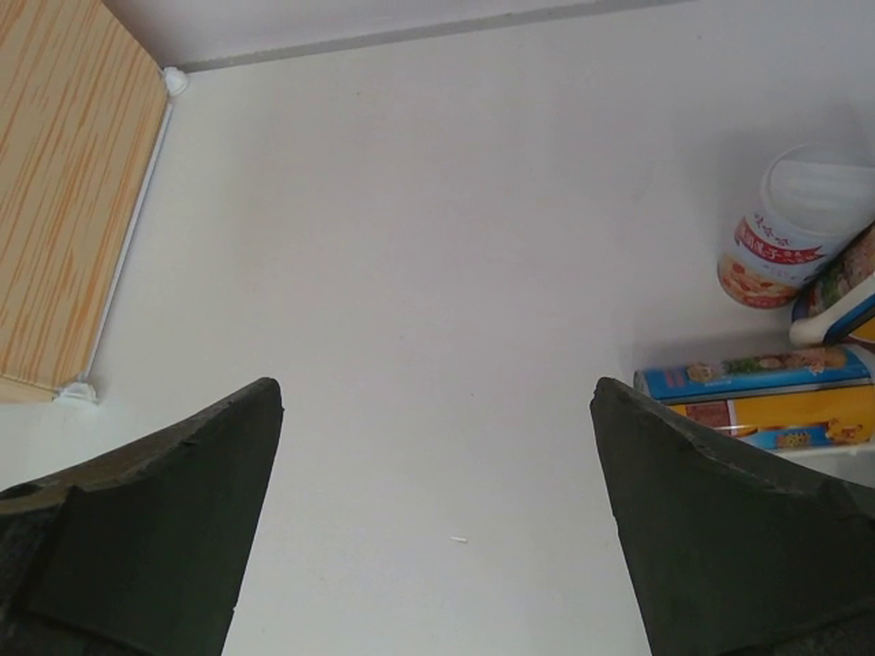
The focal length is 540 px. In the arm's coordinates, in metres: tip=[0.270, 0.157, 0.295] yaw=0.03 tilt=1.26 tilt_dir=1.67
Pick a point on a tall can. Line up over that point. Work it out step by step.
Tall can: at (818, 187)
Going straight down, the gripper lands at: (517, 475)
Offset right in the image ≈ 0.200 m
Offset up in the image ≈ 0.153 m
Image right, in the arm's axes = (cos(yaw), sin(yaw)) = (cos(0.03), sin(0.03)) = (1.000, 0.030)
Image up, in the arm's axes = (-sin(yaw), cos(yaw)) = (-0.030, 1.000)
Move = offset right * image right + offset up * image up = 0.200 * (1.000, 0.030) + 0.153 * (-0.030, 1.000) = (0.195, 0.159) m
New position = tip + move = (0.270, 0.157) + (0.195, 0.159) = (0.465, 0.316) m
Length of the move = sqrt(0.195^2 + 0.159^2) = 0.252 m
Lined up already (within 0.02 m)? 0.252 >= 0.02, so no
